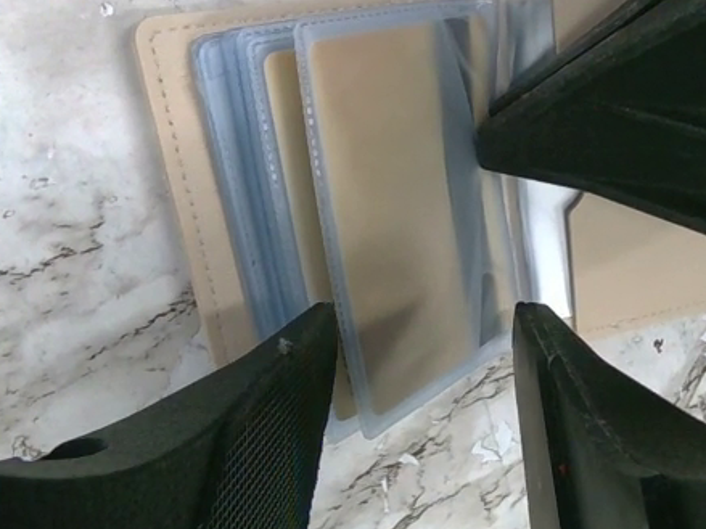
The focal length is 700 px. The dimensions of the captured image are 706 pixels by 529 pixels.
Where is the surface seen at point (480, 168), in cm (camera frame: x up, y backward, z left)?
(2.4, -17.2, -3.2)

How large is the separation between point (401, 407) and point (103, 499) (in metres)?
0.12

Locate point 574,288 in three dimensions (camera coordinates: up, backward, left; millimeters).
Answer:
(-7, -195, -64)

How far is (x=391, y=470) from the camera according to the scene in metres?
0.20

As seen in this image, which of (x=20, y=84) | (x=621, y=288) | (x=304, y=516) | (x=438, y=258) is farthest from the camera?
(x=621, y=288)

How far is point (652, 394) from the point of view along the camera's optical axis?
90 mm

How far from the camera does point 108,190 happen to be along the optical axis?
0.521ft

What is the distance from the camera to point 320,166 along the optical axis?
14.9 cm

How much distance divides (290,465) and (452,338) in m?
0.08

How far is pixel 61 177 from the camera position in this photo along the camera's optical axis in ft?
0.51

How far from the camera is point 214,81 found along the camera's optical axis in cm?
15.5

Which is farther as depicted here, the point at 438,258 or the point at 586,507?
the point at 438,258

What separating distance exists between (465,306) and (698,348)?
0.11 metres

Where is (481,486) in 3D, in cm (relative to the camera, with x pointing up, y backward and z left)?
(-7.0, -22.0, -4.1)

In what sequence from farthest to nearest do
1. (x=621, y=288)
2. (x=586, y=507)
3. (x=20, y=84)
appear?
(x=621, y=288), (x=20, y=84), (x=586, y=507)

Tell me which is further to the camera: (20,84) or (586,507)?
(20,84)

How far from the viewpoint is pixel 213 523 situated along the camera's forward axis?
0.245ft

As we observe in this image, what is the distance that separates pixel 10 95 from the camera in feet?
0.48

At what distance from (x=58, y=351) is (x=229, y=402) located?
0.285 ft

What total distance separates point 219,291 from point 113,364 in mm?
28

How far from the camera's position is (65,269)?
0.16m

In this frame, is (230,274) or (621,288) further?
(621,288)

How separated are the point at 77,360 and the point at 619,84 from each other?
134mm
